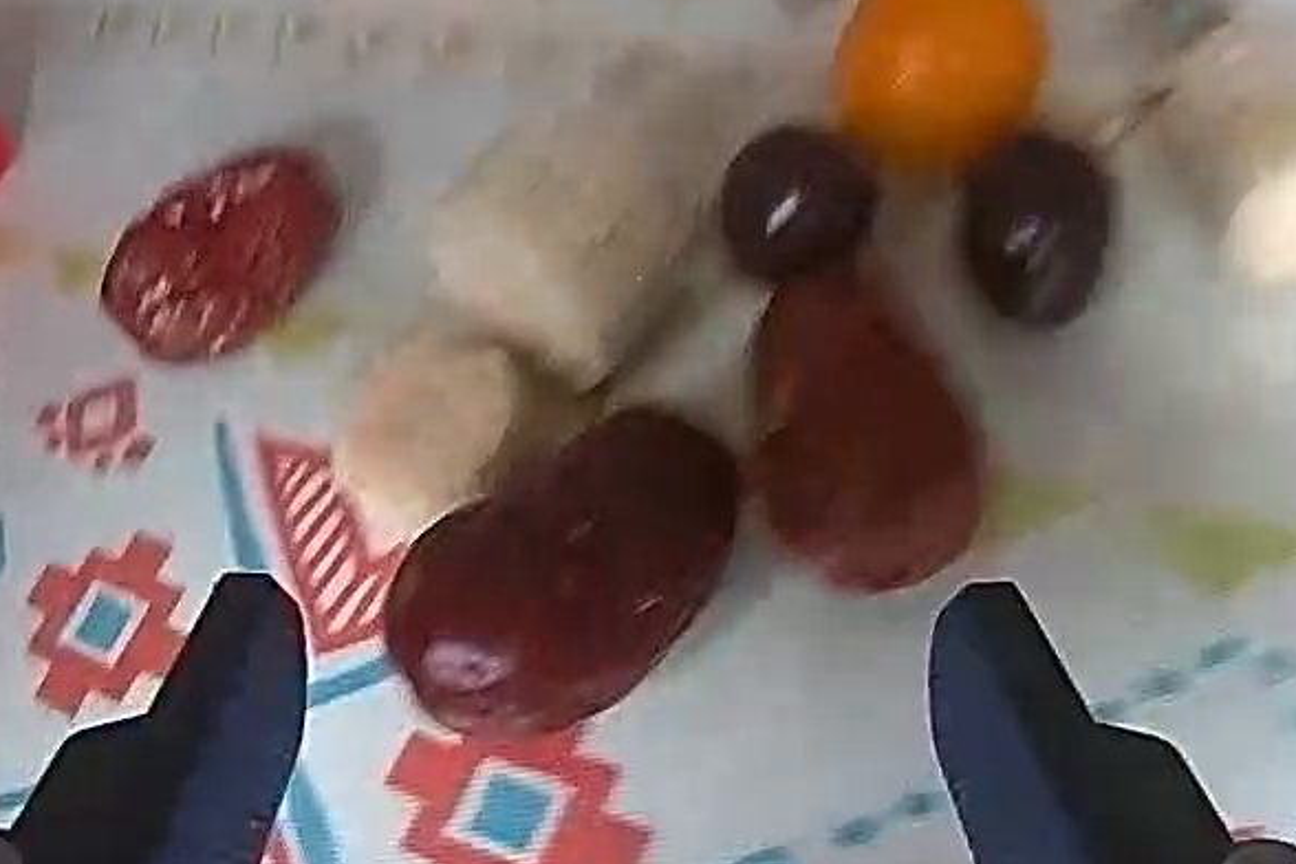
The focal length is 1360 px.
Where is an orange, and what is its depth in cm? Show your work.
Position in the image: (942, 49)
Endpoints: (852, 14), (1033, 105)
Apparent span = √((1033 − 852)² + (105 − 14)²) = 203 px
Actual span ≈ 3.0 cm
Depth = focal length × actual span / apparent span = 1360 × 3.0 / 203 = 20.1 cm
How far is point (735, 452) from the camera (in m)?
0.192
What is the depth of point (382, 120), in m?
0.265
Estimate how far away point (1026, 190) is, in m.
0.178
